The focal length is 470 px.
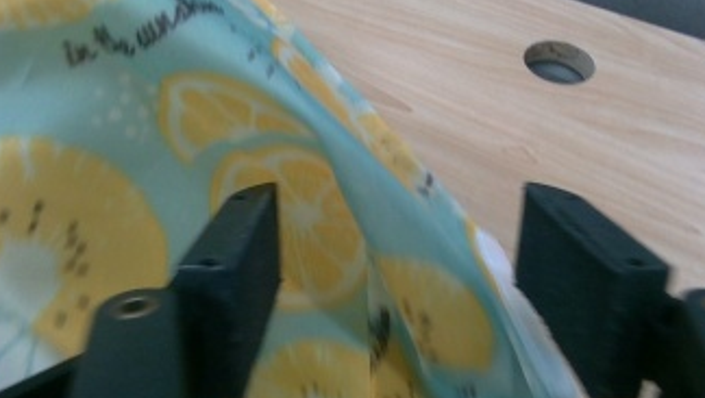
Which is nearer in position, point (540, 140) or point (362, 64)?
point (540, 140)

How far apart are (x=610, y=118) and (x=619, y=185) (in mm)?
55

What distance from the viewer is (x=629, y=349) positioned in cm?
7.1

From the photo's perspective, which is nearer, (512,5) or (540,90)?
(540,90)

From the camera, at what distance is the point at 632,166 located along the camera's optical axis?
0.271m

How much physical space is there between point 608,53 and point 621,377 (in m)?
0.325

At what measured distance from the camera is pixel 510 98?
30.7 cm

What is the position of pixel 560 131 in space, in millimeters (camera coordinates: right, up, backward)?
(129, 42, -289)

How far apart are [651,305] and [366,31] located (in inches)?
12.66

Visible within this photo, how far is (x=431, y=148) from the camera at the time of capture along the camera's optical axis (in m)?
0.283

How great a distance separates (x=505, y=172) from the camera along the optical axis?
10.68 inches

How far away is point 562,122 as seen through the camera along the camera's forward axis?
0.293 metres

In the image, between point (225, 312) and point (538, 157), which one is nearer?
point (225, 312)

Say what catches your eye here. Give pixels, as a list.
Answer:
- cloth (118, 164)

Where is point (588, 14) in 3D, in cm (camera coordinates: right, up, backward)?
(18.5, 14.5, -36.2)

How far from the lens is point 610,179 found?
0.873 feet

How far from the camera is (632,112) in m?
0.298

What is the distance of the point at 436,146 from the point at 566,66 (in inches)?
4.89
